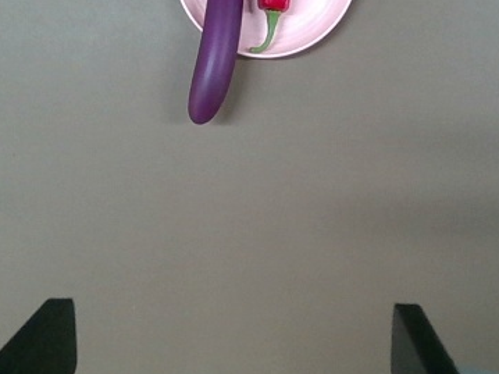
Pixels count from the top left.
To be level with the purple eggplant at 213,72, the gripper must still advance 39.0 cm.
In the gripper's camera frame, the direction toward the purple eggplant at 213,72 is up.
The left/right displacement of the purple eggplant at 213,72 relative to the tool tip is 4.6 cm left.
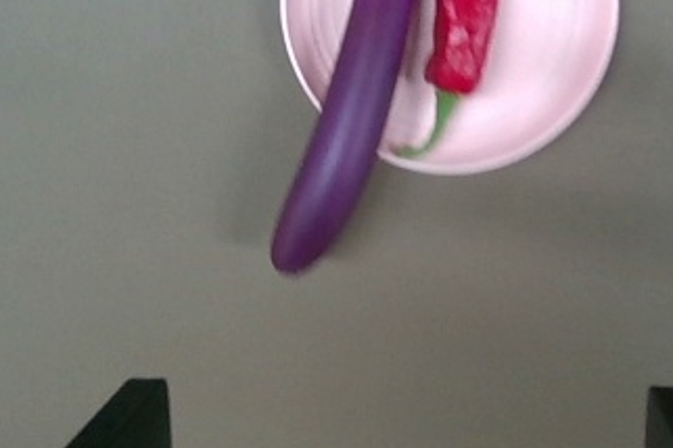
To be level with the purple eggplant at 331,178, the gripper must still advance 28.6 cm.
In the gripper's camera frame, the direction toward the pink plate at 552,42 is up.
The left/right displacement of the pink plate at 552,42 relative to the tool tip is 6.7 cm right.
